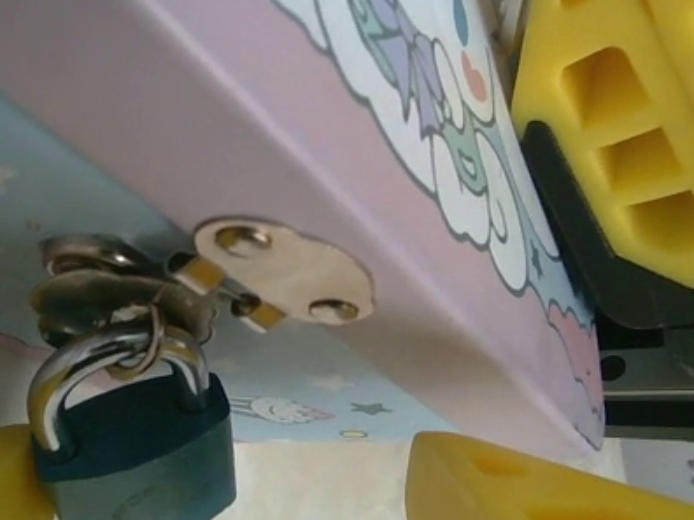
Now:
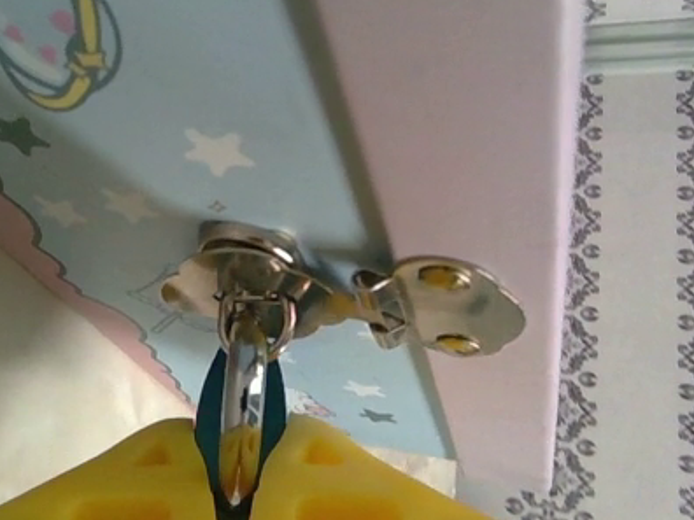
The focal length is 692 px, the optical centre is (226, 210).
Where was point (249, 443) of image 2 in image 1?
moved
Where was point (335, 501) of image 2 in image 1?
moved
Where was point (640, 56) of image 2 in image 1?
out of view
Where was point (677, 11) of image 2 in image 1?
out of view
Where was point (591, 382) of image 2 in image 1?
out of view
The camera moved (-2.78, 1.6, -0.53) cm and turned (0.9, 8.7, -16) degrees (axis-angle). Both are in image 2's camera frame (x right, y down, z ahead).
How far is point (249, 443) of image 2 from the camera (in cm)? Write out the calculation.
Same point in image 1: it moved, so can't triangulate
Depth by eye: about 7.8 cm
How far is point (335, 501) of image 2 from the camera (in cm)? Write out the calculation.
Same point in image 1: it moved, so can't triangulate
Depth by eye: about 7.2 cm
